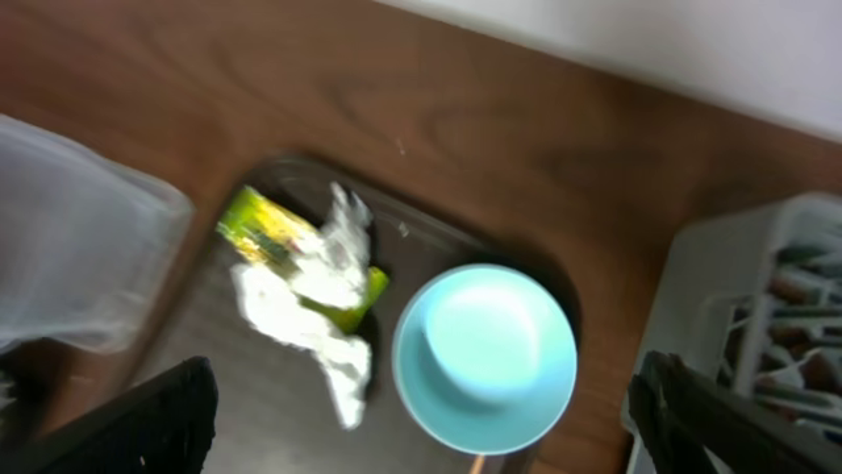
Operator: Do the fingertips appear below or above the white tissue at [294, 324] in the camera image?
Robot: In the camera image, the fingertips are below the white tissue at [294, 324].
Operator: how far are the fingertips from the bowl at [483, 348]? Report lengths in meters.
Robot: Around 0.238 m to the bowl at [483, 348].
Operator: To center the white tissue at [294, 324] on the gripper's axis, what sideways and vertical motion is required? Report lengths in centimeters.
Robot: It's 9.0 cm left and 11.4 cm down.
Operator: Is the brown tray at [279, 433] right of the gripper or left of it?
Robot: I'd say left.
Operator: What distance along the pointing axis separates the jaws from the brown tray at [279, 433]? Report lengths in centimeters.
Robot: 15.4 cm more.
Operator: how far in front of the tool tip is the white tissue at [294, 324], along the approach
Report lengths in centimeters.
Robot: Approx. 17.9 cm.
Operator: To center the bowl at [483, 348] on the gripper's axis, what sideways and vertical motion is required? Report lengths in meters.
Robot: It's 0.049 m right and 0.140 m down in the gripper's frame.
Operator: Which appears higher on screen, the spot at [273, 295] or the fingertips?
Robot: In the 2D image, the spot at [273, 295] appears higher than the fingertips.
